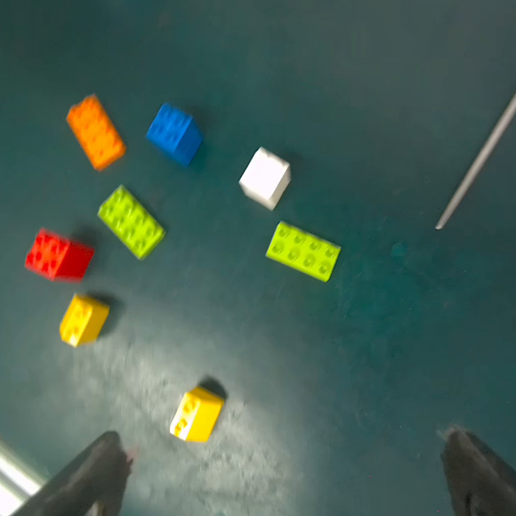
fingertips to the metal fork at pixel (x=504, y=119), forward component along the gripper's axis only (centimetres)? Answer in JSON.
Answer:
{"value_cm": 30.6}
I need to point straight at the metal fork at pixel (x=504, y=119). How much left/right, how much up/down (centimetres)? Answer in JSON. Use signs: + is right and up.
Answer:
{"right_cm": 22.6, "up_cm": 5.3}
